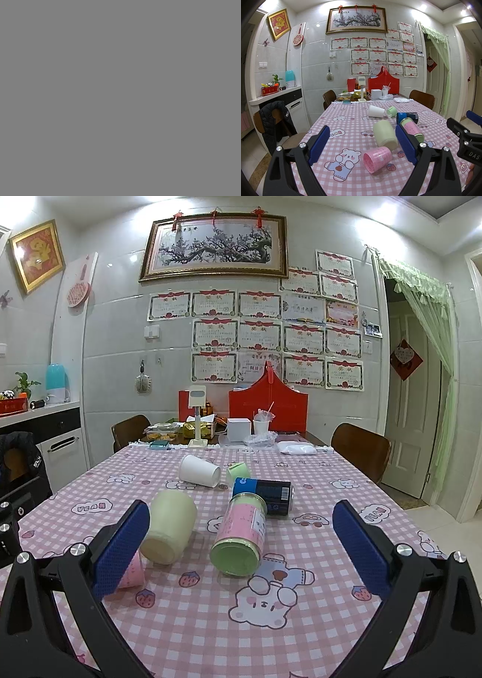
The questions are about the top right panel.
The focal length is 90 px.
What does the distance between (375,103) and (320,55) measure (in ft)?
3.610

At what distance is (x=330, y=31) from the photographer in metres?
1.068

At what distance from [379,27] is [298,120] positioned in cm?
191.1

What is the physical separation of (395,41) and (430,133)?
4.615 ft

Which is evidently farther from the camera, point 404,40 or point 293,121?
point 404,40

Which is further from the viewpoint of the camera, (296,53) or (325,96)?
(296,53)

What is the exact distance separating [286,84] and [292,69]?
0.933ft

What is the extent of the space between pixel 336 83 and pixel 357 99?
55.8 cm

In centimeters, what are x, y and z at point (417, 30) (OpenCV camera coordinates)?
(102.8, -130.3, 111.2)

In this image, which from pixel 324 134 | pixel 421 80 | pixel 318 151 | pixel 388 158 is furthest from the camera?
pixel 421 80

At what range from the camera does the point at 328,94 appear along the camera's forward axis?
95.7cm

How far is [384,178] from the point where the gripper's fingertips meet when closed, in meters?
0.186

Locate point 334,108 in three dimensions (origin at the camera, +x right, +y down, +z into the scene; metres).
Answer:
(-0.223, 0.056, 0.708)

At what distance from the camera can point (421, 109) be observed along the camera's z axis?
63.6cm

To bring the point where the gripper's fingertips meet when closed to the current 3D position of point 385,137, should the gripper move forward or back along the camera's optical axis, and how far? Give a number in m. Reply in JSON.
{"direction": "forward", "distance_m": 0.136}

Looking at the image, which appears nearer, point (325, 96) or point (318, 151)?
point (318, 151)

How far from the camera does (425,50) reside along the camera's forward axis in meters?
1.223

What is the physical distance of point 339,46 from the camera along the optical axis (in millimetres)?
1175

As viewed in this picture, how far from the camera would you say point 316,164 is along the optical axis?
21.2 centimetres

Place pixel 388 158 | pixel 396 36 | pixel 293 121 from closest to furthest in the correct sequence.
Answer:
pixel 388 158 → pixel 293 121 → pixel 396 36

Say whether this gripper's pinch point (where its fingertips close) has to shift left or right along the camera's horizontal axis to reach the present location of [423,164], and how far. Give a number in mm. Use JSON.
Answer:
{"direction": "right", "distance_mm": 46}

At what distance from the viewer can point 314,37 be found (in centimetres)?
108.8

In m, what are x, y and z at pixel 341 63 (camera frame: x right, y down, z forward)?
(-0.310, -0.543, 1.250)

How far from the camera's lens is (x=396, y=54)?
49.09 inches

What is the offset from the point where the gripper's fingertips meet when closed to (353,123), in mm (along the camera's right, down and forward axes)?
(-45, 83, 355)

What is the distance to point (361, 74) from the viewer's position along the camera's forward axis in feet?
4.300

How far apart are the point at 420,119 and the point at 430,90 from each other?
2096 millimetres
